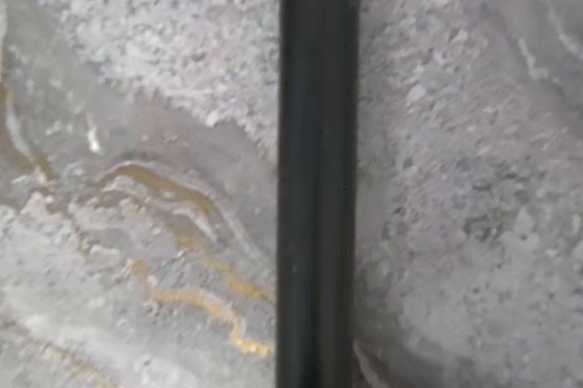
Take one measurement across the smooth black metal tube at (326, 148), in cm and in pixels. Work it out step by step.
Actual size: about 1.5 cm
Endpoints: (278, 148), (354, 149)
Size in pixels = sqrt((354 - 278)^2 + (149 - 148)^2) = 76 px
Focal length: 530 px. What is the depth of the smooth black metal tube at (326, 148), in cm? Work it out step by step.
Depth = focal length * actual size / size in pixels = 530 * 1.5 / 76 = 10.5 cm
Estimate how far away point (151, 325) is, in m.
0.13
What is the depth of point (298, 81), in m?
0.11
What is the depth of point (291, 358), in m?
0.11
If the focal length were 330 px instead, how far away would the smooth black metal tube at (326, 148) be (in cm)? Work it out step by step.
Depth = focal length * actual size / size in pixels = 330 * 1.5 / 76 = 6.5 cm
